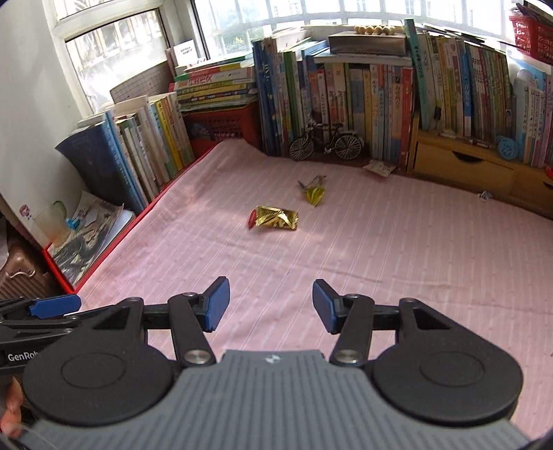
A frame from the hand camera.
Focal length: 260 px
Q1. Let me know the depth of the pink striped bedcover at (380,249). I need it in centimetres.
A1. about 38.1 cm

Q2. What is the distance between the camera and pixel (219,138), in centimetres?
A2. about 66.4 cm

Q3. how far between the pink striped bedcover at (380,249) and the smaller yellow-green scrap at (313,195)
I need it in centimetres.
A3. about 16.3 cm

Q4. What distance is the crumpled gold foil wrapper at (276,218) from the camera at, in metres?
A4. about 0.444 m

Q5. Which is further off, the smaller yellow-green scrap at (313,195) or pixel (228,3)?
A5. pixel (228,3)

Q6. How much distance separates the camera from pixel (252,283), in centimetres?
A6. about 38.2 cm

